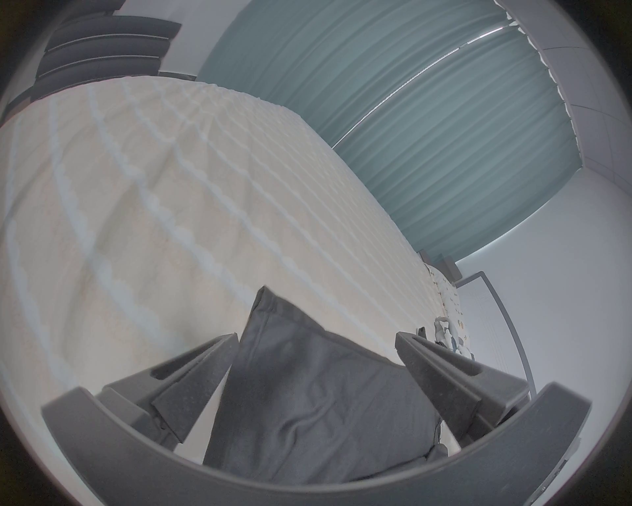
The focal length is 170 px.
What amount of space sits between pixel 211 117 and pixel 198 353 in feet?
1.406

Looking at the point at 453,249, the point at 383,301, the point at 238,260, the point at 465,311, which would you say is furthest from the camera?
the point at 453,249

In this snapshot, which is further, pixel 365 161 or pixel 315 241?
pixel 365 161

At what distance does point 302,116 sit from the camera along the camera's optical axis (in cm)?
122.0

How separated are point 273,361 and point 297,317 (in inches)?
2.30

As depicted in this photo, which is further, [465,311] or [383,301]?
[465,311]

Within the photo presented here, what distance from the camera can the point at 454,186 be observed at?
1194 millimetres

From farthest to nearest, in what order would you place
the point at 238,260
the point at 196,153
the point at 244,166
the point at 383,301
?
the point at 383,301 → the point at 244,166 → the point at 196,153 → the point at 238,260

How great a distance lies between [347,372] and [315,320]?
3.18 inches

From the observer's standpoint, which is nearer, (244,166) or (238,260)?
(238,260)

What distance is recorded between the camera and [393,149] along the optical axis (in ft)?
3.930

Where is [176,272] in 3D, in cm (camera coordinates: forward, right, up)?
(12.4, -12.2, -1.7)

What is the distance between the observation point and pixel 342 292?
0.288 m

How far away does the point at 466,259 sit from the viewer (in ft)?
4.914

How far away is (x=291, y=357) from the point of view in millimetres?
155

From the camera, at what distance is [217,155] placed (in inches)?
9.14

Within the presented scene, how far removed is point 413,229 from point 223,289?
5.843 ft

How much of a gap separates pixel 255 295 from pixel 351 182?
796 millimetres

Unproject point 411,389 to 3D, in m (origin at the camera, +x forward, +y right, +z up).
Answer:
(0.273, 0.204, -0.289)

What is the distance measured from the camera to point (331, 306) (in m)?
0.249

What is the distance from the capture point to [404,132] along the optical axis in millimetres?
1098

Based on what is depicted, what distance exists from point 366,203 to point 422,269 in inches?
26.03

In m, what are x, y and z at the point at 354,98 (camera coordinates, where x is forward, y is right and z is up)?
(1.042, 0.309, 1.223)
